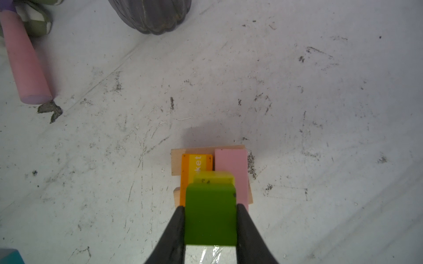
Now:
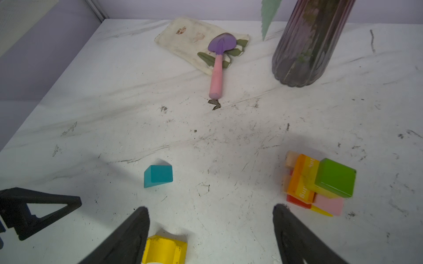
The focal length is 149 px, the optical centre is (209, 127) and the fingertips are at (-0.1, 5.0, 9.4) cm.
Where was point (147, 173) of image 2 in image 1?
out of view
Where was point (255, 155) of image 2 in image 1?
[139, 168]
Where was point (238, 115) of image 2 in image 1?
[96, 115]
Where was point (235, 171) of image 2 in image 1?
[119, 207]
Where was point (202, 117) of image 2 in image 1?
[38, 144]
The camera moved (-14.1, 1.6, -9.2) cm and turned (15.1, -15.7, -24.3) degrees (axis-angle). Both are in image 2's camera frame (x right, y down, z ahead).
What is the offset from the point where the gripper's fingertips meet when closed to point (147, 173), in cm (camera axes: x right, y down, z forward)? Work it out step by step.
Match in image 1: out of view, so can't triangulate
Depth ≈ 27.5 cm
Right of the camera ≈ -11.3 cm
Down from the camera ≈ 7.9 cm
From the fingertips = (right, down, depth) - fingertips = (-11.3, 7.9, 27.5) - (-0.1, 5.0, 9.4) = (-11.2, 2.9, 18.1) cm
Would closing now pinch that exact spot? no
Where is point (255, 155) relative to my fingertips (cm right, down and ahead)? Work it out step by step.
Match in image 1: (139, 168)
Lens distortion: small
With the camera's turn undone = (139, 168) rotated by (-15.1, 15.7, 24.3) degrees = (161, 182)
Parallax in x = 161 - 255 = -94 px
Pixels from centre = 161 - 209 = -48 px
Depth = (focal length · move right - pixels from centre · move ahead) / parallax = (149 · (-14.1) - (-48) · (-9.2)) / (-94) = (-2100.9 - 441.6) / (-94) = -2542.5 / (-94) = 27.0 cm
Right of the camera ≈ 8.4 cm
Down from the camera ≈ 4.7 cm
From the fingertips = (right, down, depth) - fingertips = (8.4, 4.7, 27.0) - (-0.1, 5.0, 9.4) = (8.5, -0.3, 17.6) cm
Would closing now pinch that exact spot? no
